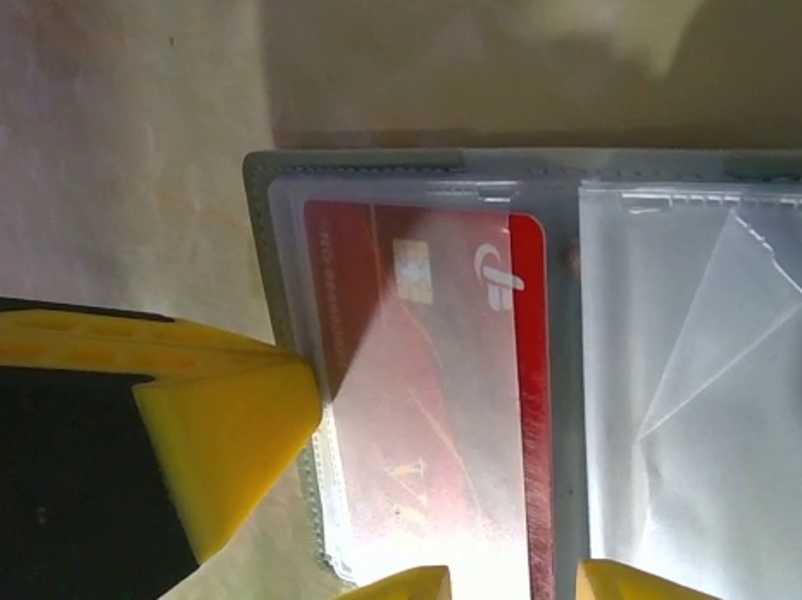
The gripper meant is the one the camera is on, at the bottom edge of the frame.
**How far apart sideways are the gripper tips and the white logo at pixel (490, 271), and in what direction? Answer in a sentence.**
The sideways correction needed to align the end effector with the white logo at pixel (490, 271) is 0.3 centimeters to the left.

**How far apart sideways are the gripper tips and the red credit card at pixel (430, 292), and in what direction? Answer in a sentence.**
The sideways correction needed to align the end effector with the red credit card at pixel (430, 292) is 1.4 centimeters to the left.

**Forward distance along the approach axis, fingertips to the white logo at pixel (490, 271)? Answer in a sentence.**
The forward distance from the fingertips along the approach axis to the white logo at pixel (490, 271) is 2.8 centimeters.

**From the camera, how far is the red credit card at pixel (430, 292)? Answer in a sentence.**
The image puts the red credit card at pixel (430, 292) at a depth of 11.2 centimeters.

